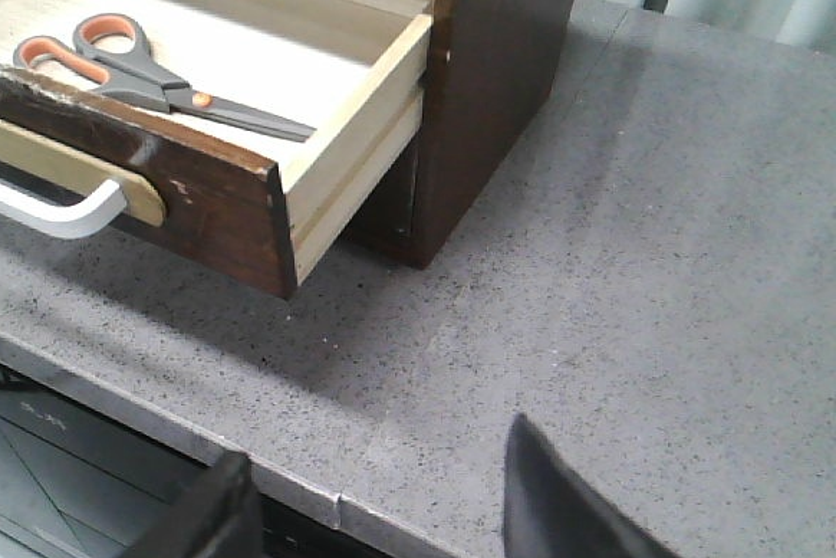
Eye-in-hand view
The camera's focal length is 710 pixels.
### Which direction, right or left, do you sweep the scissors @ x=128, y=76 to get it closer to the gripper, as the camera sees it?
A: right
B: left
A: right

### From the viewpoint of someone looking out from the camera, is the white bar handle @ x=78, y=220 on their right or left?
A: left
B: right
A: left

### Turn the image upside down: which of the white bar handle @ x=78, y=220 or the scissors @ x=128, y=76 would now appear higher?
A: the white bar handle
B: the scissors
A: the white bar handle

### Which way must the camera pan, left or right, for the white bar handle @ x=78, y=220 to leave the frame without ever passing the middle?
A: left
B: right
B: right

